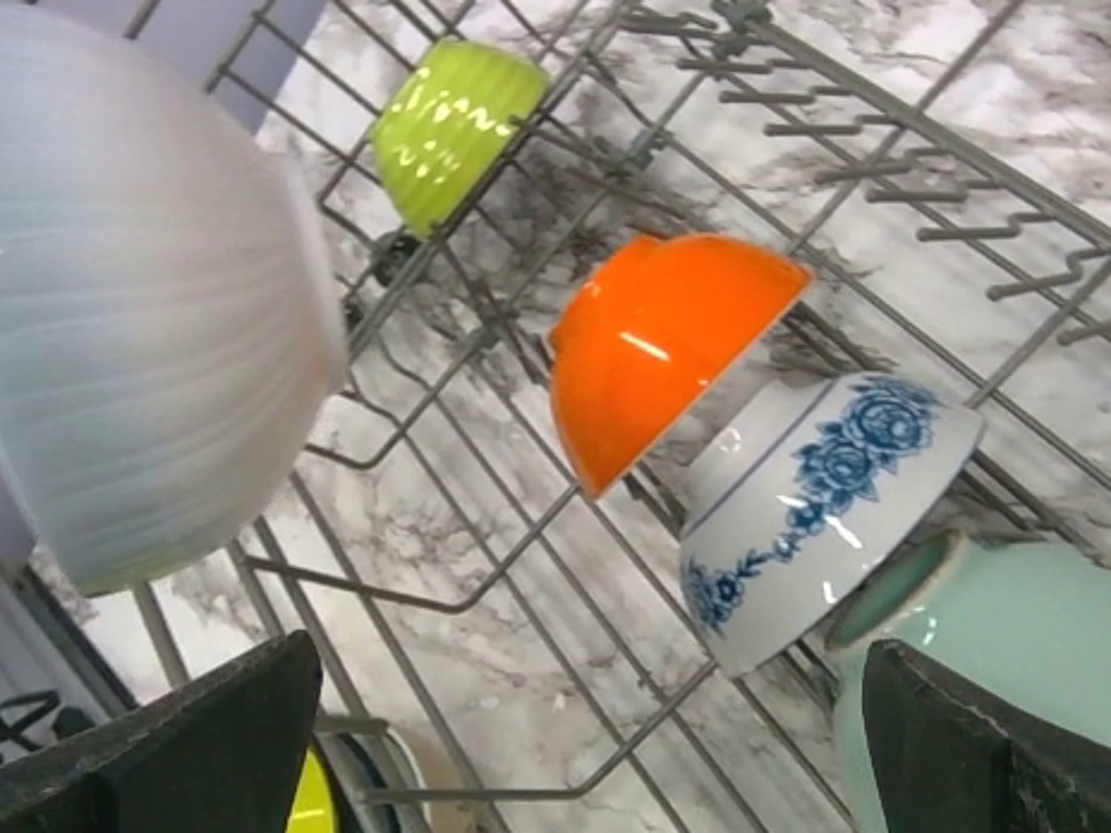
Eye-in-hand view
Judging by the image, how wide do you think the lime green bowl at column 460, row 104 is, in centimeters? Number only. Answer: 8.5
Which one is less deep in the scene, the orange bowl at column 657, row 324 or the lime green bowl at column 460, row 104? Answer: orange bowl
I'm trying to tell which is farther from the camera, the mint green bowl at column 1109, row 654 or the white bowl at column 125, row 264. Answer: mint green bowl
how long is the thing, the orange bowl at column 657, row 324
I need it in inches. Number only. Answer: 3.5
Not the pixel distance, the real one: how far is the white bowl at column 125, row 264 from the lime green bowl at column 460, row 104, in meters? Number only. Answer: 0.309
